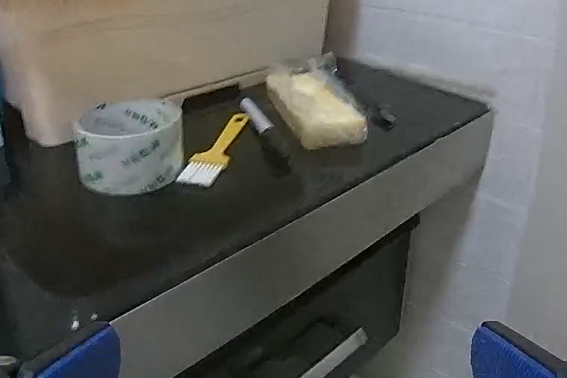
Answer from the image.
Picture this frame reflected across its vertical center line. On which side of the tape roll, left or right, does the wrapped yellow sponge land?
left

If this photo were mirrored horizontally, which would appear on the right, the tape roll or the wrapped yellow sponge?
the tape roll

